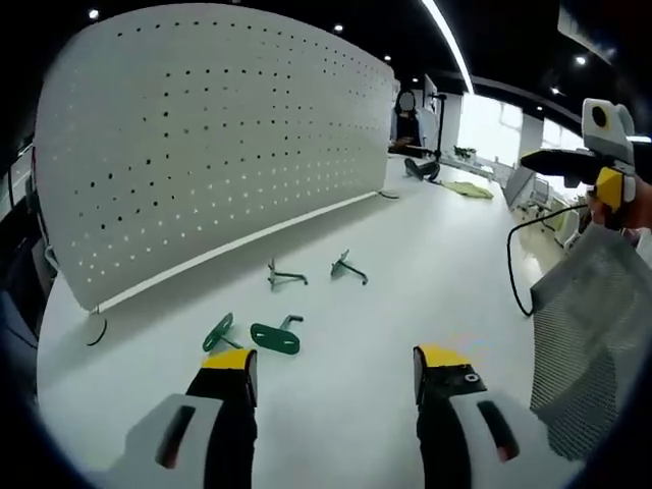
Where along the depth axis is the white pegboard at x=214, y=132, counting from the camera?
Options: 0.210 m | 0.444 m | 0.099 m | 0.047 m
0.210 m
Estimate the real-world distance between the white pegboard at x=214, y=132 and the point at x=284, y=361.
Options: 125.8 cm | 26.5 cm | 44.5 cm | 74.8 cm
26.5 cm
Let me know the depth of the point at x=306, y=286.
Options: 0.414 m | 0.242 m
0.242 m
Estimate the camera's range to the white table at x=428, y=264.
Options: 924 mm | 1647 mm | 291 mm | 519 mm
291 mm
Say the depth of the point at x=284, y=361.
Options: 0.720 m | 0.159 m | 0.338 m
0.159 m
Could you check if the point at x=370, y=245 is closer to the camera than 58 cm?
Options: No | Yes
Yes
